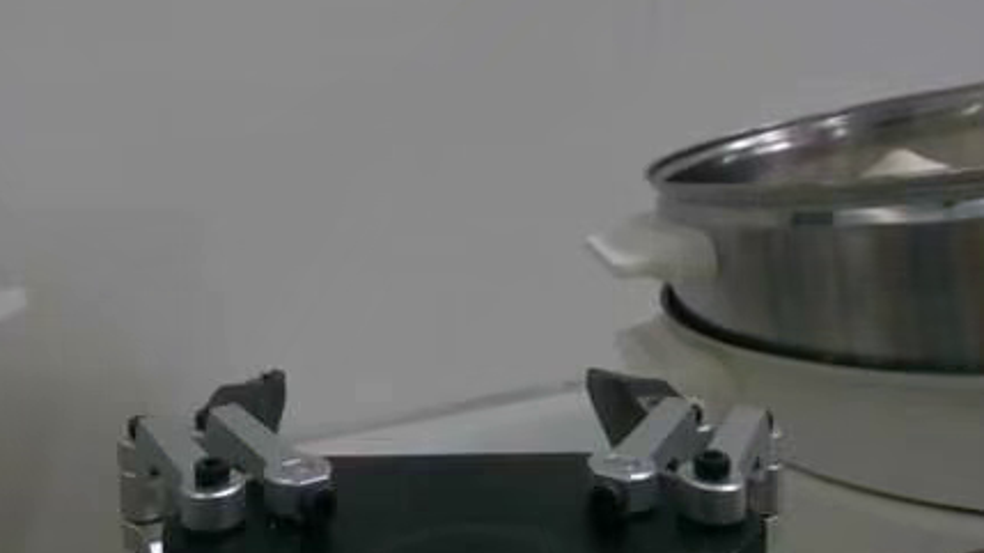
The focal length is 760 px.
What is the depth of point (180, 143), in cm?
70.5
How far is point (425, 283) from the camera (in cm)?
70.8
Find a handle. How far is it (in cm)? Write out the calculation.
Pixel: (654, 248)
Edges: (588, 240), (714, 253)
Size in pixels = √((714 - 588)² + (253 - 240)²) = 127 px
Real size ≈ 6.4 cm
Depth = focal length · real size / size in pixels = 760 · 6.4 / 127 = 38.3 cm
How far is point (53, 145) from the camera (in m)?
0.71
